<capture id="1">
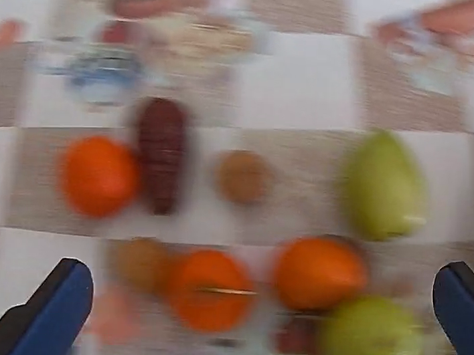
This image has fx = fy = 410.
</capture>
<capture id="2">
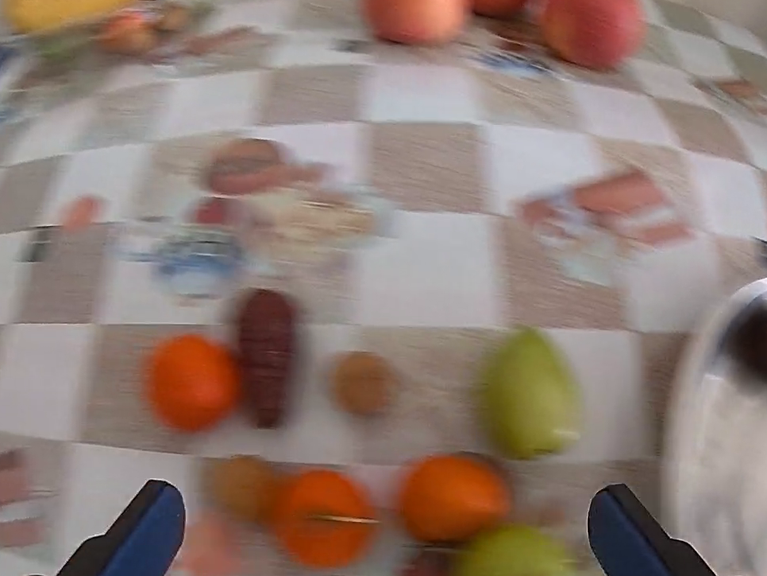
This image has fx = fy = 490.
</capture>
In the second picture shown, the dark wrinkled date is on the left.
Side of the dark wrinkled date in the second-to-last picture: left.
